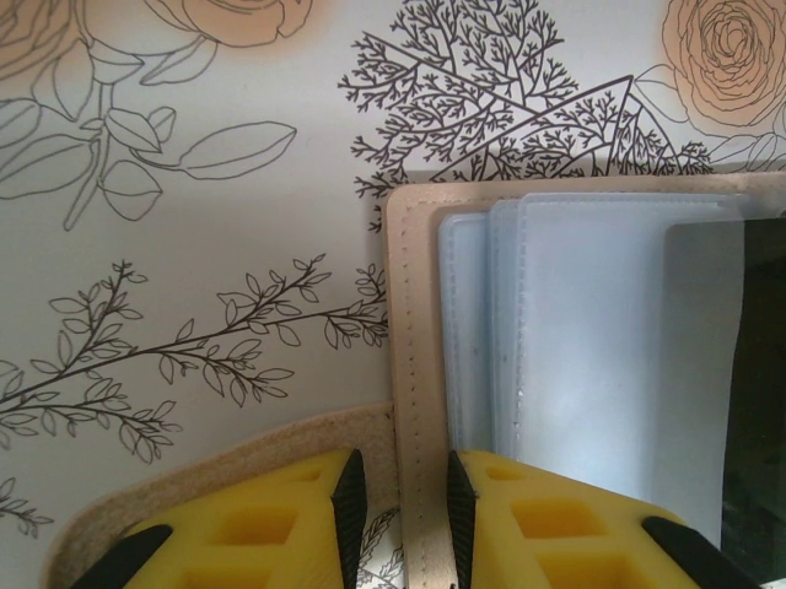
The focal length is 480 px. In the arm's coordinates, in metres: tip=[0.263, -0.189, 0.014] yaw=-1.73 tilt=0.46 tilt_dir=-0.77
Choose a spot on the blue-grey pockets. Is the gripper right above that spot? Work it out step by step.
Blue-grey pockets: pixel (590, 345)
Spot straight below the gripper: (404, 467)
Offset right in the image ≈ 0.039 m
Offset up in the image ≈ 0.023 m
Image right, in the arm's axes = (cos(yaw), sin(yaw)) = (cos(-1.73), sin(-1.73)) = (-0.159, -0.987)
Image up, in the arm's axes = (-sin(yaw), cos(yaw)) = (0.987, -0.159)
Move = offset right × image right + offset up × image up = 0.039 × (-0.159, -0.987) + 0.023 × (0.987, -0.159) = (0.017, -0.042) m
Goal = tip + move = (0.263, -0.189) + (0.017, -0.042) = (0.280, -0.231) m
Length of the move = √(0.017² + (-0.042)²) = 0.045 m
Lined up (within 0.02 m)? 0.045 ≥ 0.02, so no
